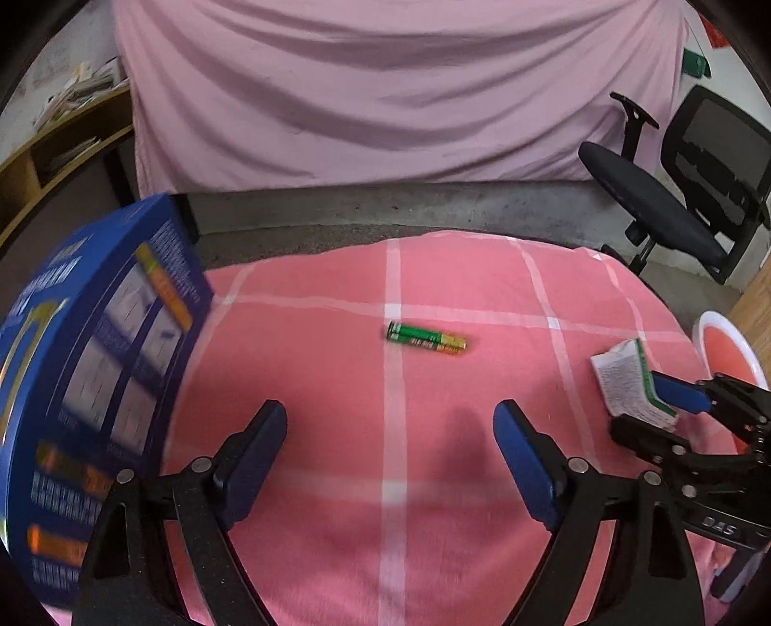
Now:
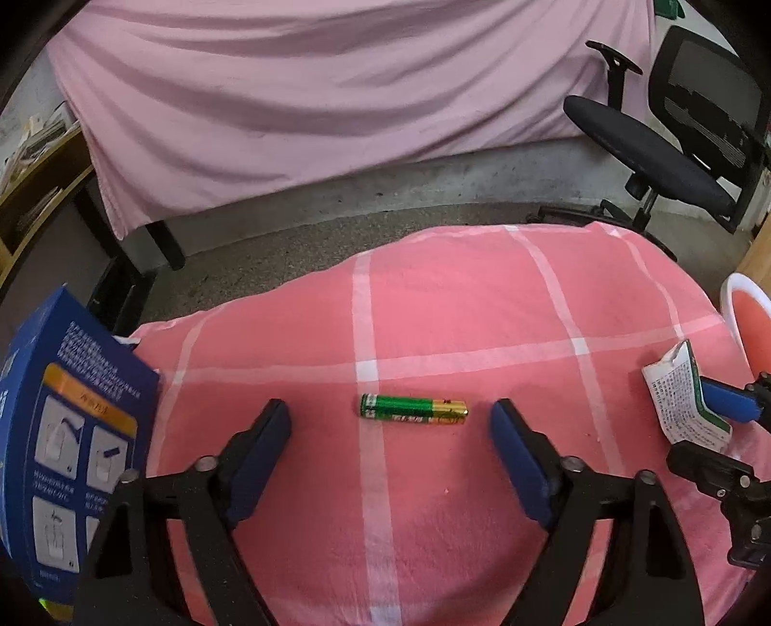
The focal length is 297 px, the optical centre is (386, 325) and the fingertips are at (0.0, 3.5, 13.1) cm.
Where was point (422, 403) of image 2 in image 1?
[433, 334]
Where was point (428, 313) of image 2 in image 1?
[441, 281]
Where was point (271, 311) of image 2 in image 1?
[315, 263]
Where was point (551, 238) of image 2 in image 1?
[542, 250]
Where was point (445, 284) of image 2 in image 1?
[455, 265]
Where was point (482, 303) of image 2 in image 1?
[483, 280]
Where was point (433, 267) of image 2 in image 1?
[449, 251]
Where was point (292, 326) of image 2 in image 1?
[335, 275]
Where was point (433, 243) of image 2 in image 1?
[450, 238]
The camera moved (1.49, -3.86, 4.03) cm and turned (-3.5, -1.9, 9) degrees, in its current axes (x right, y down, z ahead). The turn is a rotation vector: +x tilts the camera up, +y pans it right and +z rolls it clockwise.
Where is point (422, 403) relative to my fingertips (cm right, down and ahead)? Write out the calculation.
Match in image 1: (433, 334)
Lens distortion: small
Without the rotation = (433, 334) rotated by (3.5, 1.9, -9) degrees = (443, 308)
Disparity in y = 308 - 403 = -95 px
Pixels from centre = 308 - 325 = -17 px
Depth = (focal length * move down - pixels from centre * move ahead) / disparity = (297 * (-3.86) - (-17) * 4.03) / (-95) = (-1146.42 - (-68.51)) / (-95) = -1077.91 / (-95) = 11.3 cm
Right of the camera = (x - centre x) * depth / focal length = (422 - 386) * 11.3 / 297 = 1.4 cm
Down from the camera = (y - centre y) * depth / focal length = (403 - 325) * 11.3 / 297 = 3.0 cm
Offset = (right, down, depth) - fingertips = (1.4, 3.0, 11.3) - (0.0, 3.5, 13.1) = (1.4, -0.5, -1.8) cm
Between the fingers? yes
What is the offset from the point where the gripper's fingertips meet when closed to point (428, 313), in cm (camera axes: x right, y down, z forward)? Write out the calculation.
Match in image 1: (441, 281)
Lens distortion: small
Without the rotation = (441, 281) rotated by (3.5, 1.9, -9) degrees = (443, 253)
Disparity in y = 253 - 313 = -60 px
Pixels from centre = 253 - 325 = -72 px
Depth = (focal length * move down - pixels from centre * move ahead) / disparity = (297 * (-3.86) - (-72) * 4.03) / (-60) = (-1146.42 - (-290.16)) / (-60) = -856.26 / (-60) = 14.3 cm
Right of the camera = (x - centre x) * depth / focal length = (428 - 386) * 14.3 / 297 = 2.0 cm
Down from the camera = (y - centre y) * depth / focal length = (313 - 325) * 14.3 / 297 = -0.6 cm
Offset = (right, down, depth) - fingertips = (2.0, -0.6, 14.3) - (0.0, 3.5, 13.1) = (2.0, -4.1, 1.2) cm
Between the fingers? no
